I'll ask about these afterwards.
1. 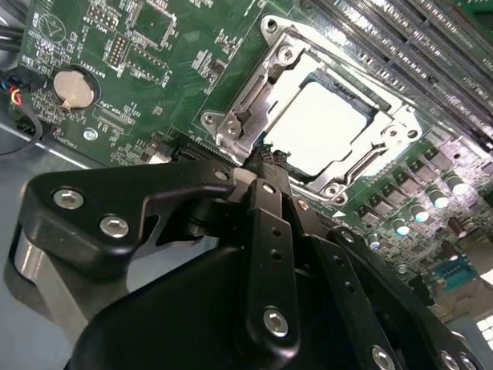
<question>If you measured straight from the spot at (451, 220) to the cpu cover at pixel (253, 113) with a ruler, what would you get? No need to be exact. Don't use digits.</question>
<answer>One hundred forty-six millimetres.</answer>
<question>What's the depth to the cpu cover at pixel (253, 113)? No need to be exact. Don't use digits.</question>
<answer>One hundred sixty-one millimetres.</answer>
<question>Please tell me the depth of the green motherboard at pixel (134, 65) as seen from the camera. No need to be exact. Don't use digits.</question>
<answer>One hundred fifty-six millimetres.</answer>
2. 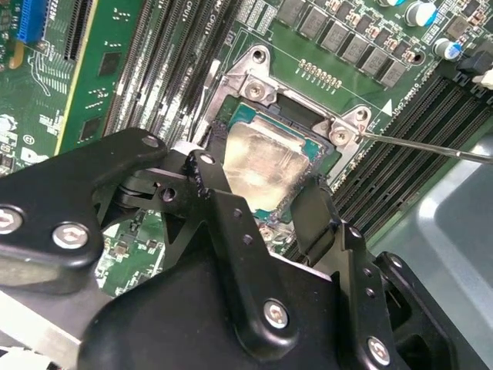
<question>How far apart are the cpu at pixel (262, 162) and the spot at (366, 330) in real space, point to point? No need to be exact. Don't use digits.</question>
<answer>Ninety millimetres.</answer>
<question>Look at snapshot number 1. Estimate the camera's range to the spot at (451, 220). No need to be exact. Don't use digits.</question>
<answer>Two hundred three millimetres.</answer>
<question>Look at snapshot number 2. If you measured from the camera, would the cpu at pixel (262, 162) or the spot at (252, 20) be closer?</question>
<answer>The spot at (252, 20).</answer>
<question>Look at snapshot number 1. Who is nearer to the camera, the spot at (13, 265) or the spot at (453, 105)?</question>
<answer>The spot at (13, 265).</answer>
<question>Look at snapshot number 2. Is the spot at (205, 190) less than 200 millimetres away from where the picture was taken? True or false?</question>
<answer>True.</answer>
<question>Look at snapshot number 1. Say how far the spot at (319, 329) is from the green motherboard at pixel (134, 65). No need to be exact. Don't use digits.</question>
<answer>One hundred forty-four millimetres.</answer>
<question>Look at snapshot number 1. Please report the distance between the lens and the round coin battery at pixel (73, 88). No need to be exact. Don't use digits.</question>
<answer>One hundred fifty-eight millimetres.</answer>
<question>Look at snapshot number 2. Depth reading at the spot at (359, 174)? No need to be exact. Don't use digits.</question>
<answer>One hundred fifty-eight millimetres.</answer>
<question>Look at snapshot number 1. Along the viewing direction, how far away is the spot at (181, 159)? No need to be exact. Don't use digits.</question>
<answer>One hundred eighty millimetres.</answer>
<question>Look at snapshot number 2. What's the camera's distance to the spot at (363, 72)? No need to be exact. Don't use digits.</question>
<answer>One hundred thirty-four millimetres.</answer>
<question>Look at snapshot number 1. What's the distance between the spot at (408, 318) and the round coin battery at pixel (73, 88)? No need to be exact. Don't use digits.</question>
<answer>One hundred seventy-three millimetres.</answer>
